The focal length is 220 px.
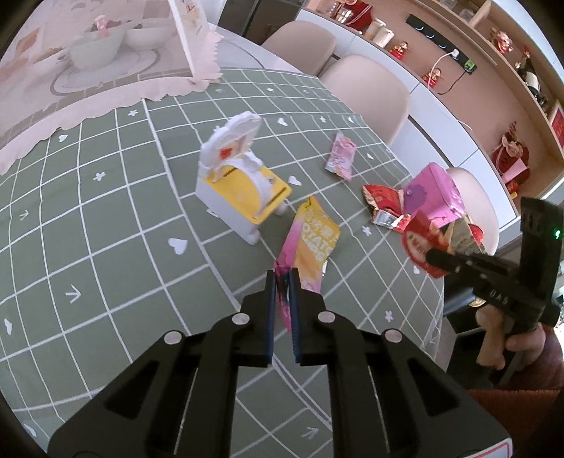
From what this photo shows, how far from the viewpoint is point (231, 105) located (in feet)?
0.870

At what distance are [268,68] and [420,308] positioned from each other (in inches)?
21.29

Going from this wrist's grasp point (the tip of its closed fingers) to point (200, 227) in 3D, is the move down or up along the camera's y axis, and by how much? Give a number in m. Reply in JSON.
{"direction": "up", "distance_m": 0.033}

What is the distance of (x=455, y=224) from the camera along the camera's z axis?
0.374m

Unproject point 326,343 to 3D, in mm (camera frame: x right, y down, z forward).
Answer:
(17, 43, 69)

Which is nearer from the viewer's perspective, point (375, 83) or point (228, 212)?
point (228, 212)

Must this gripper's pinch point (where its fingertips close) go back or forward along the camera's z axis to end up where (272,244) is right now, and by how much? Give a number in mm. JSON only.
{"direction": "forward", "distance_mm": 60}

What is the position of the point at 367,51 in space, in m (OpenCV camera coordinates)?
(0.444, -0.880, 0.770)

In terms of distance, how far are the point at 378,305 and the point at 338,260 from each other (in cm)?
7.0

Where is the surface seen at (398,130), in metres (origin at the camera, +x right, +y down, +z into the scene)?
(0.519, -0.414, 0.781)

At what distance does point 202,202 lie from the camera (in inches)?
7.16

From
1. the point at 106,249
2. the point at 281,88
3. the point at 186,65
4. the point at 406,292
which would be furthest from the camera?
the point at 281,88

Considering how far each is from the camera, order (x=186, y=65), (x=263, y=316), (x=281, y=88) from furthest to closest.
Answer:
(x=281, y=88) → (x=186, y=65) → (x=263, y=316)

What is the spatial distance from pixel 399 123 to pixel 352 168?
2.325 feet

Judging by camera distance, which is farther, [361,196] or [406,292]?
[361,196]

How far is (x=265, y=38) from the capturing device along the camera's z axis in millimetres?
1106

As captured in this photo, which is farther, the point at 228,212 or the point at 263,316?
the point at 228,212

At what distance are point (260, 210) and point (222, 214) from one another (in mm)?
40

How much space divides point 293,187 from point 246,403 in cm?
21.1

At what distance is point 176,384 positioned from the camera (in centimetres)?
4.9

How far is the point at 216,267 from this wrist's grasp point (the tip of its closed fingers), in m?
0.057

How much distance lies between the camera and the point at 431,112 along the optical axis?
2.392 ft

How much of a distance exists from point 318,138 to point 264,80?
17.3cm

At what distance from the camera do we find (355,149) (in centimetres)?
32.6

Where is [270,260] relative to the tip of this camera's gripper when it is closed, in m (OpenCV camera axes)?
(-0.008, -0.004, 0.052)

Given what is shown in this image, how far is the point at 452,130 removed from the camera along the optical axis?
696 millimetres

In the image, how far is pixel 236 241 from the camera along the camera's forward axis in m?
0.178
